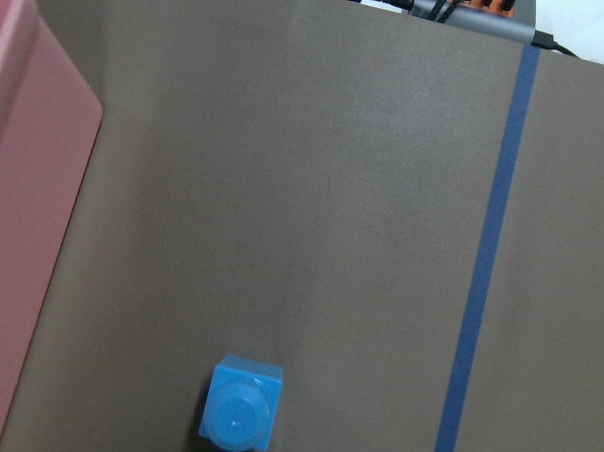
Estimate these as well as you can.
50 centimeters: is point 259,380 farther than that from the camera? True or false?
false
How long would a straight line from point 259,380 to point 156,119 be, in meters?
0.154 meters
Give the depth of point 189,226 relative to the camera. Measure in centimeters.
25.6 centimeters
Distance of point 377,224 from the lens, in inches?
10.2 inches
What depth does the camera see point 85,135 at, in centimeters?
24.4 centimeters
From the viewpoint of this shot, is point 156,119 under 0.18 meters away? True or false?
false
